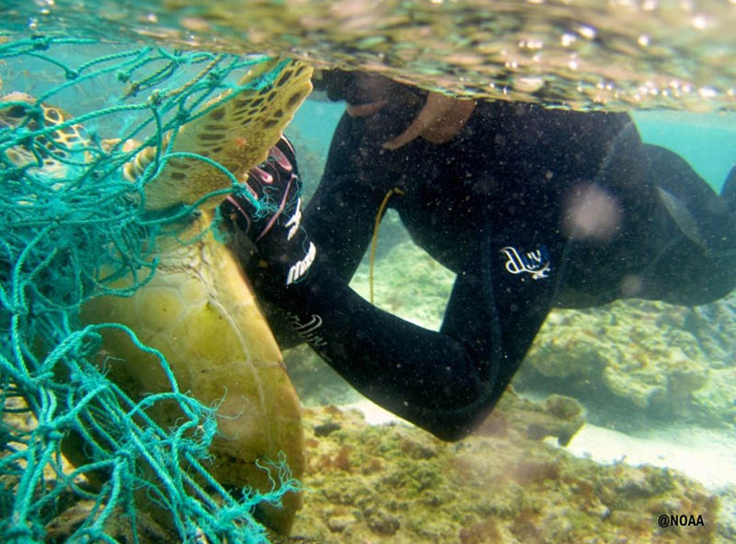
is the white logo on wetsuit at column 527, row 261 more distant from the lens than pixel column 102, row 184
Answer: yes
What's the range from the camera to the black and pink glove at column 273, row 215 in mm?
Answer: 706
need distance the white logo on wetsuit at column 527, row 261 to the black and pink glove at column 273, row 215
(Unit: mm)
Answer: 395
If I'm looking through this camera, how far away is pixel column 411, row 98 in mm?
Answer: 846
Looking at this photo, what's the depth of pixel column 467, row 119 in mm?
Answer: 835
